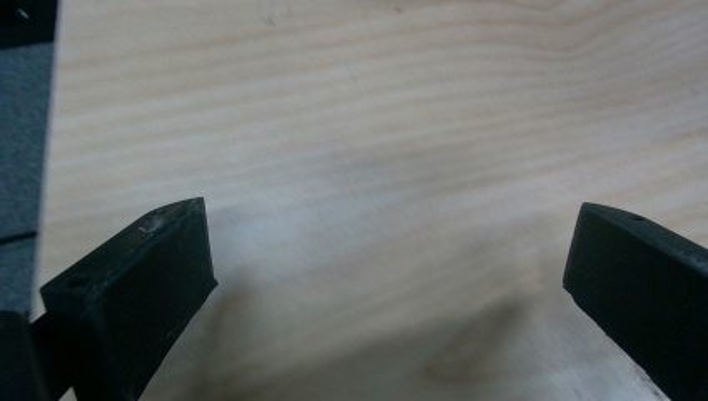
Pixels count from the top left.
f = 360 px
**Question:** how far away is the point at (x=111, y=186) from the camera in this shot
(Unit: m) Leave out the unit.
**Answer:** 0.115

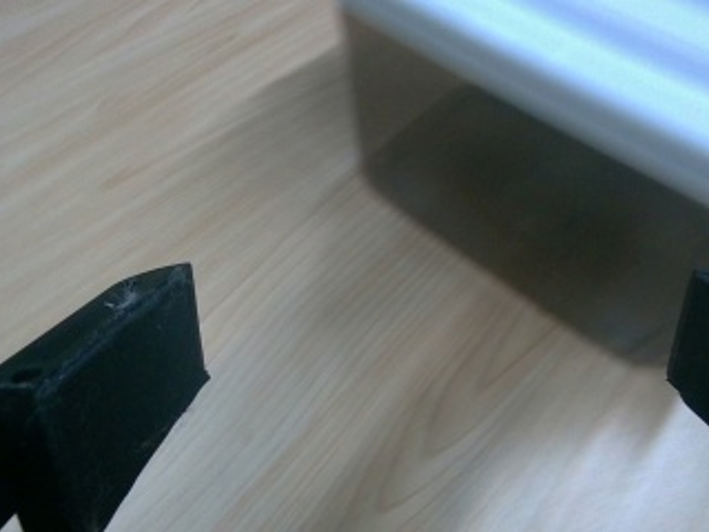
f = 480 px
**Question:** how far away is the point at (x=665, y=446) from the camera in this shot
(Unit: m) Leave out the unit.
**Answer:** 0.200

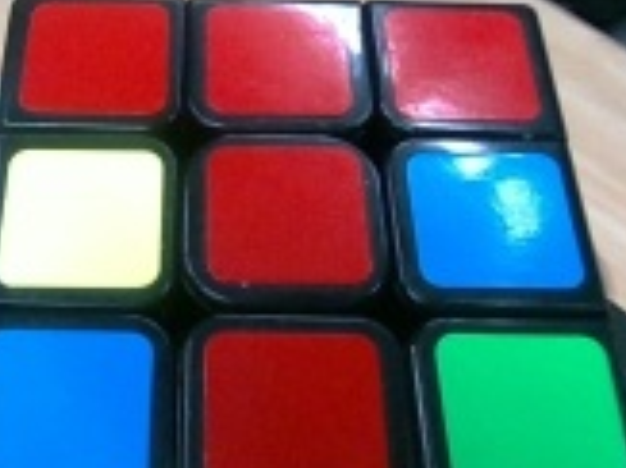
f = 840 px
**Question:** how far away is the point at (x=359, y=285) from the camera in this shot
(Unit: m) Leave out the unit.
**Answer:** 0.081

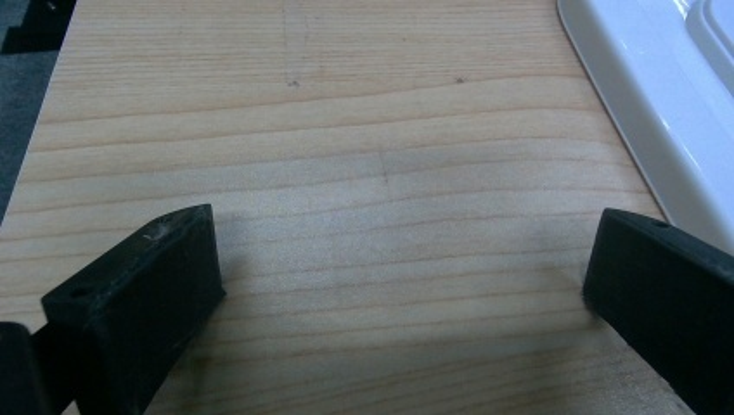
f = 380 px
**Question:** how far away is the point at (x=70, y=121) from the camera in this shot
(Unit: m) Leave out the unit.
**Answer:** 0.117

